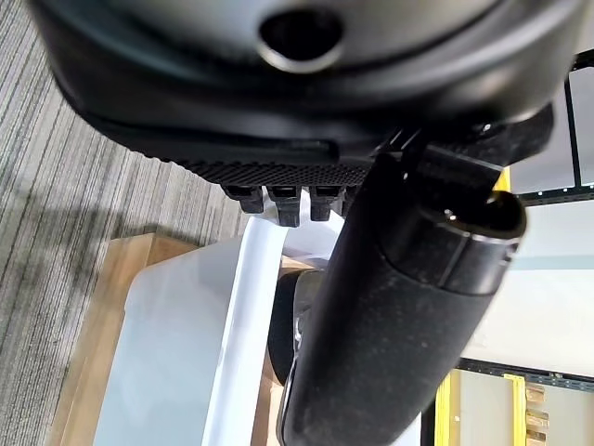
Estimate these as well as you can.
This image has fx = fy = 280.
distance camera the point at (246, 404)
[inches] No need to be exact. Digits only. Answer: 8
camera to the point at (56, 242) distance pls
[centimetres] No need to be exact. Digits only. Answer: 46
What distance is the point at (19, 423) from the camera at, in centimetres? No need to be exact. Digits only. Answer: 42
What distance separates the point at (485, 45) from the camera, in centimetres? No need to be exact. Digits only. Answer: 4
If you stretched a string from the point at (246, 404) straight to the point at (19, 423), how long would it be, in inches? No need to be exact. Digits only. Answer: 19
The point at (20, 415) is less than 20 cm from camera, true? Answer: Nope.
